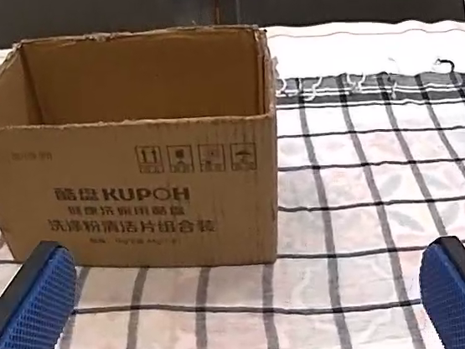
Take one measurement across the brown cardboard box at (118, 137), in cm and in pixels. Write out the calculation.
Real span ≈ 20.4 cm
Edge pixels: (116, 34), (122, 265)
Apparent span = √((122 - 116)² + (265 - 34)²) = 231 px
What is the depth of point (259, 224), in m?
0.384
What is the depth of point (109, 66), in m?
0.470
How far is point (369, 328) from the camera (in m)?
0.352
